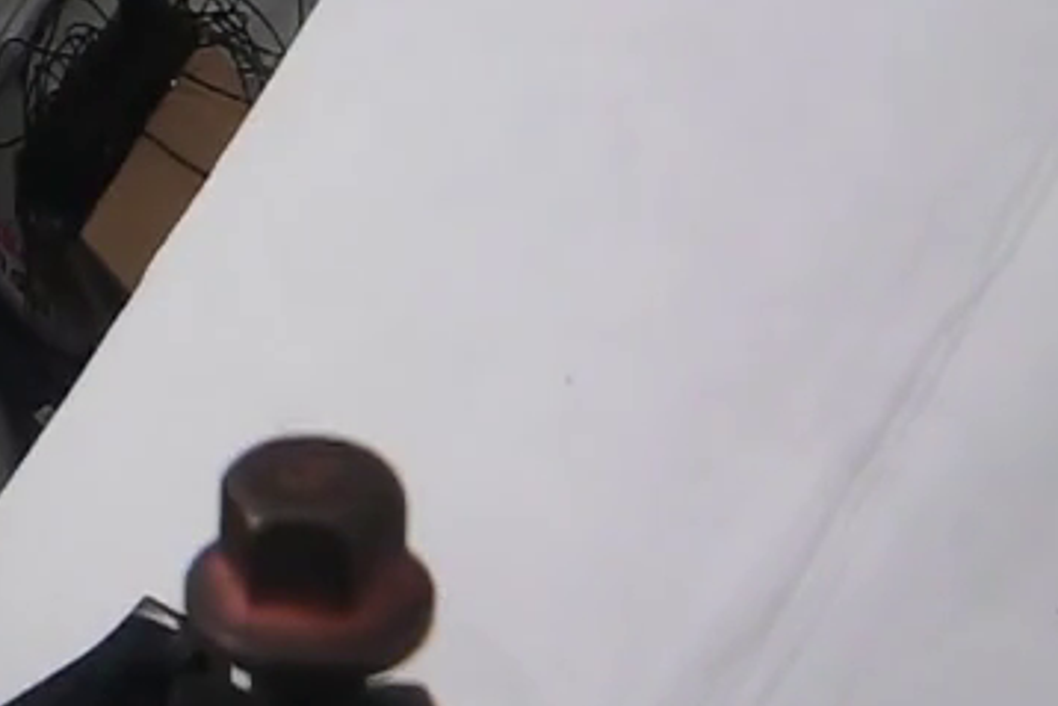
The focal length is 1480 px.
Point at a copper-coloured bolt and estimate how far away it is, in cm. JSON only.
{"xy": [314, 580], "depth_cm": 9.3}
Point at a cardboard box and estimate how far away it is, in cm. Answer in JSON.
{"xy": [196, 122], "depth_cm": 177.2}
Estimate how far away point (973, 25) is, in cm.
47.7
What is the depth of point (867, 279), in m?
0.452
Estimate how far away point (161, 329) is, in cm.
65.4
